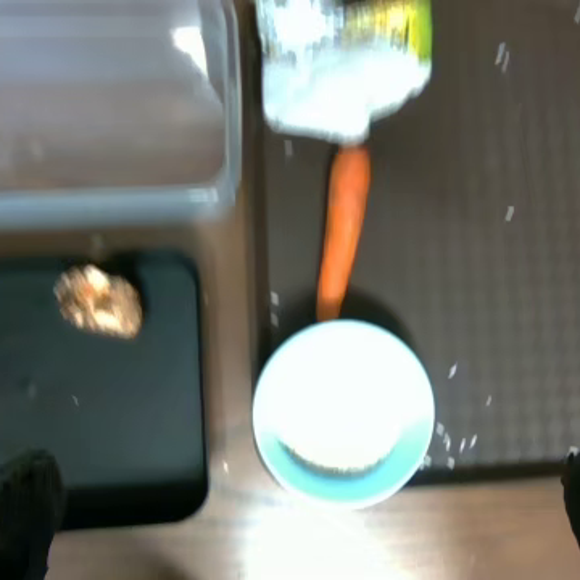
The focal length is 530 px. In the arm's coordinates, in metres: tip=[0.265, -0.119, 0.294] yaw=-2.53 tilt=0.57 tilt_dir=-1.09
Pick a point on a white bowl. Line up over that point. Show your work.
White bowl: pixel (347, 355)
Going straight down, the gripper lands at: (281, 383)
Error right in the image ≈ 0.045 m
Error up in the image ≈ 0.019 m
Image right, in the arm's axes = (cos(yaw), sin(yaw)) = (cos(-2.53), sin(-2.53)) = (-0.819, -0.574)
Image up, in the arm's axes = (-sin(yaw), cos(yaw)) = (0.574, -0.819)
Move = error right × image right + error up × image up = 0.045 × (-0.819, -0.574) + 0.019 × (0.574, -0.819) = (-0.026, -0.041) m
Target = tip + move = (0.265, -0.119) + (-0.026, -0.041) = (0.239, -0.160) m
Length of the move = √((-0.026)² + (-0.041)²) = 0.049 m
Lined up before the move (within 0.02 m)? 0.049 ≥ 0.02, so no
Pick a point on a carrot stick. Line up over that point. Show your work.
Carrot stick: pixel (350, 169)
Going straight down, the gripper lands at: (281, 383)
Error right in the image ≈ 0.047 m
Error up in the image ≈ 0.153 m
Image right, in the arm's axes = (cos(yaw), sin(yaw)) = (cos(-2.53), sin(-2.53)) = (-0.819, -0.574)
Image up, in the arm's axes = (-sin(yaw), cos(yaw)) = (0.574, -0.819)
Move = error right × image right + error up × image up = 0.047 × (-0.819, -0.574) + 0.153 × (0.574, -0.819) = (0.049, -0.152) m
Target = tip + move = (0.265, -0.119) + (0.049, -0.152) = (0.314, -0.271) m
Length of the move = √(0.049² + (-0.152)²) = 0.160 m
Lined up before the move (within 0.02 m)? 0.160 ≥ 0.02, so no
